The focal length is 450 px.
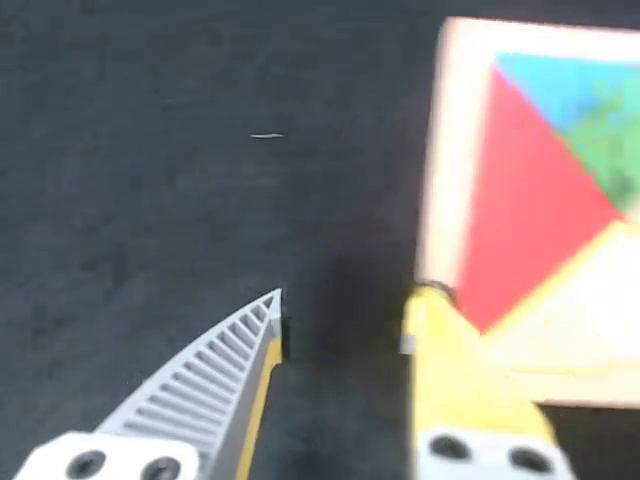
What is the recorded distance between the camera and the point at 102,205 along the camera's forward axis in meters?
0.146

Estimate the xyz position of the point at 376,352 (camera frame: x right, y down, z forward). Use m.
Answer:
(0.022, 0.038, 0.146)

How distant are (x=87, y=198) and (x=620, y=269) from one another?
171 mm

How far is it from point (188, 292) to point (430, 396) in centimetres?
8.6

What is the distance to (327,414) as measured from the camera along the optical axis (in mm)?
146

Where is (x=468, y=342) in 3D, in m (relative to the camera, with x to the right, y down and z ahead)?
(0.037, 0.025, 0.106)

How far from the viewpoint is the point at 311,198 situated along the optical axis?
146 mm

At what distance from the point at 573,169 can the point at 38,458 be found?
15.5 centimetres

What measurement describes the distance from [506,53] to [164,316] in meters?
0.137

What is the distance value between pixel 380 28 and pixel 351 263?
0.251ft

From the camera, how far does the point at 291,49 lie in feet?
0.482

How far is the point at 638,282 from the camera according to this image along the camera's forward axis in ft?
0.474

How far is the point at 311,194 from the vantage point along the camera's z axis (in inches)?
5.74

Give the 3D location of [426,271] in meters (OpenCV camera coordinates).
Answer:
(0.037, 0.012, 0.145)

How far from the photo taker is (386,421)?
0.480ft

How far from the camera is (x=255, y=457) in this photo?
147mm

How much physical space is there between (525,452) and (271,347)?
5.9cm

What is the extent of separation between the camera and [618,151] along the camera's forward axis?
0.143 m
